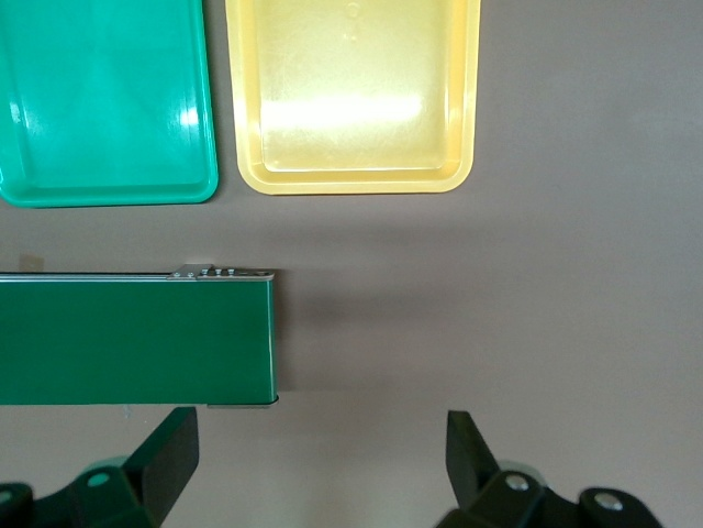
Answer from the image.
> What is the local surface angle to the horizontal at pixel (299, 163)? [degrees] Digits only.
2
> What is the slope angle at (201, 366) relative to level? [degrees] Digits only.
3
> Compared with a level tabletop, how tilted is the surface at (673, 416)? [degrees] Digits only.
0
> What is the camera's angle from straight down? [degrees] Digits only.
13
